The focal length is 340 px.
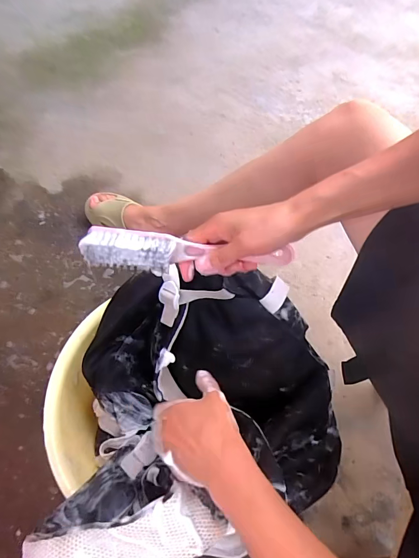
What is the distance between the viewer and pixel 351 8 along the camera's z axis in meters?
1.125

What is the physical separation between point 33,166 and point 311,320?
723 mm

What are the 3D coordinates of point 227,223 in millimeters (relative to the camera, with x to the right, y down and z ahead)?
(17, -51, 317)

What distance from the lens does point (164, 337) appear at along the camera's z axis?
48.6 centimetres

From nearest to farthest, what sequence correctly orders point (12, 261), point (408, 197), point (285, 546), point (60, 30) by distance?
point (285, 546) < point (408, 197) < point (12, 261) < point (60, 30)

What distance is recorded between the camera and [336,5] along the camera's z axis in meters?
1.120

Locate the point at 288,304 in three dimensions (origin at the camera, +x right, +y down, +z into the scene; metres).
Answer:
(0.111, 0.035, 0.485)

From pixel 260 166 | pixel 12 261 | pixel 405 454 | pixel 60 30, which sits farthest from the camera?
pixel 60 30

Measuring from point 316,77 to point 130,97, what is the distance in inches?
20.44

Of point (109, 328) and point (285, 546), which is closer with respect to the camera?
point (285, 546)

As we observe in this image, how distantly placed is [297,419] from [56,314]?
476 millimetres

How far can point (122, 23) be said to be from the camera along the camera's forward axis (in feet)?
3.526

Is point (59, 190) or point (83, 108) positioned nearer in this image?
point (59, 190)

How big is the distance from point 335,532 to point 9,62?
142.1cm

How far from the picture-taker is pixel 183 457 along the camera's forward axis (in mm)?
315

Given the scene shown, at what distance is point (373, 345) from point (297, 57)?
1.041 metres

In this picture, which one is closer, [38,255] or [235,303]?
[235,303]

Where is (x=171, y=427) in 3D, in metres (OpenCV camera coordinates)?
(-0.037, 0.143, 0.333)

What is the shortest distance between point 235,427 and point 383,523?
38.7 centimetres

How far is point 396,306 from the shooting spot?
1.269ft

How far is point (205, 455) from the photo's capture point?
29.6 cm

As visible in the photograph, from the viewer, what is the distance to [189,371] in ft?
1.633

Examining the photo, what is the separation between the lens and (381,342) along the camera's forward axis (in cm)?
40.8
